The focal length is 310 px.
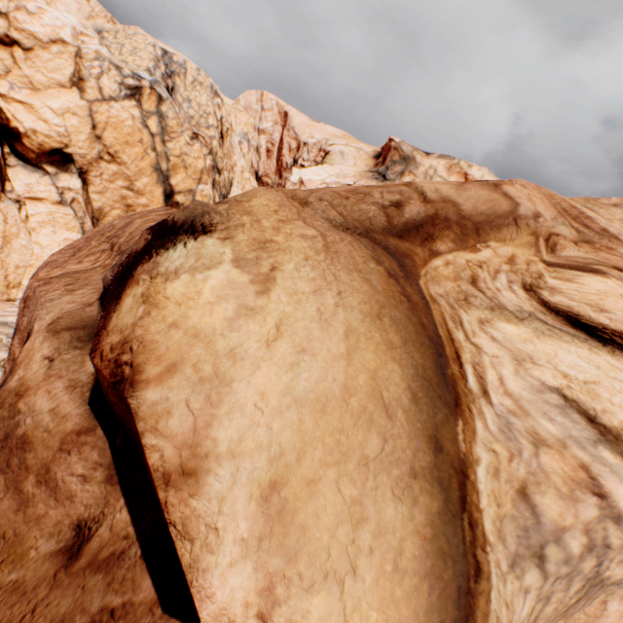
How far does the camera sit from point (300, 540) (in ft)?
5.44

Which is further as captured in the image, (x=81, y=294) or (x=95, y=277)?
(x=95, y=277)

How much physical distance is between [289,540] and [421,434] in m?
1.13

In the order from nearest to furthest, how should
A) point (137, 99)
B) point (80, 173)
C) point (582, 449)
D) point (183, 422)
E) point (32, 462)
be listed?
point (183, 422), point (582, 449), point (32, 462), point (80, 173), point (137, 99)

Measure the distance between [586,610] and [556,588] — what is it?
1.53 metres

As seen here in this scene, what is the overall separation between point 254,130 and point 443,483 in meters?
51.7

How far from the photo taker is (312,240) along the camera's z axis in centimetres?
344

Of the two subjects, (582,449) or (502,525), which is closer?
(502,525)

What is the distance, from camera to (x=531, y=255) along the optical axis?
18.6 feet

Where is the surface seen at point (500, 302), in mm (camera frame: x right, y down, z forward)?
(2669, -130, 4391)

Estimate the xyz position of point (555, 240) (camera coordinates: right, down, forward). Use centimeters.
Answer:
(474, -137, 605)

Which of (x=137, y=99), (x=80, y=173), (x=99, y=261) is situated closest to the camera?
(x=99, y=261)

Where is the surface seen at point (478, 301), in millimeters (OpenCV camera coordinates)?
(2320, -142, 4328)

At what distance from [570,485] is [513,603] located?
954 mm

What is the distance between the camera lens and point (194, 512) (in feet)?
5.60

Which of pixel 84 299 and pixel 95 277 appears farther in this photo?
pixel 95 277

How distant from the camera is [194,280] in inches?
99.1

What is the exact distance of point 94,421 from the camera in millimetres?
4137

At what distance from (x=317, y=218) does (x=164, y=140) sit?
1112 inches

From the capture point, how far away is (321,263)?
3.16 m

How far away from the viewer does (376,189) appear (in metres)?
6.31

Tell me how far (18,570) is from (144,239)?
3.89m

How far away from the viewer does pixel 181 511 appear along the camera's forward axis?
1.71 meters
